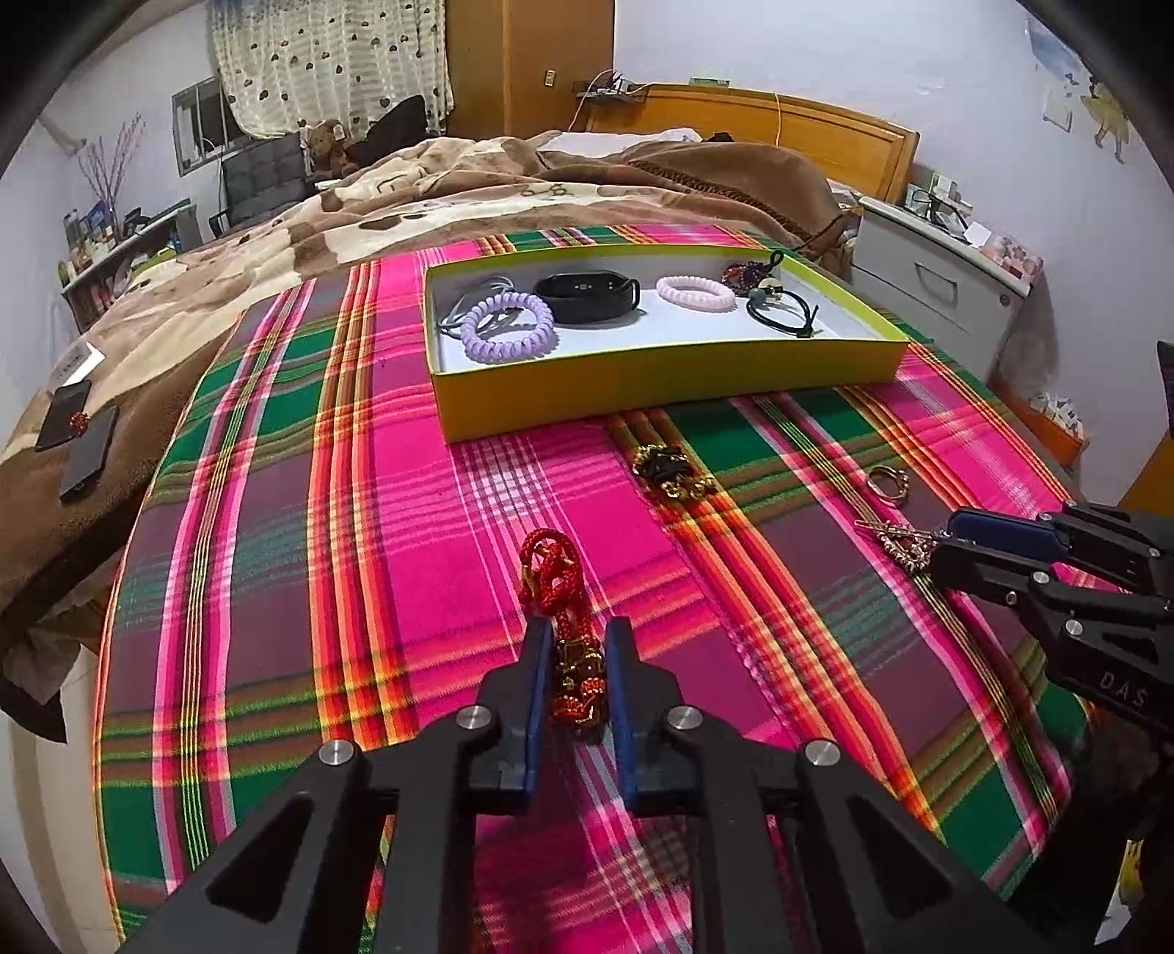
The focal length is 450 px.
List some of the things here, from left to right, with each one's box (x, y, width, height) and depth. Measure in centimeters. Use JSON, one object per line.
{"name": "yellow cardboard box", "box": [425, 244, 483, 199], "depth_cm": 17.0}
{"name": "purple coil hair tie", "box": [461, 291, 94, 72], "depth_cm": 22.6}
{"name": "black smart wristband", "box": [533, 271, 108, 54], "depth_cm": 27.1}
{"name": "pink coil hair tie", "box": [656, 276, 80, 37], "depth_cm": 29.8}
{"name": "black cord bracelet", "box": [746, 288, 73, 50], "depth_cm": 28.5}

